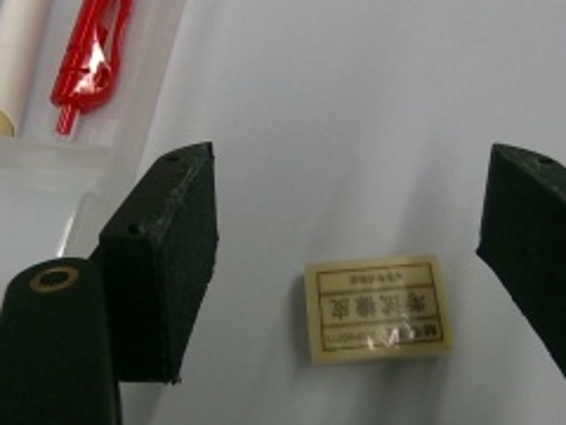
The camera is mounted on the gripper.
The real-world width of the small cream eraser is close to 0.9 inches.
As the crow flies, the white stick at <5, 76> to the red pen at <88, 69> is 0.9 inches.
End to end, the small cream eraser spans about 1.3 inches.
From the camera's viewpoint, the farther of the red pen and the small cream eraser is the red pen.
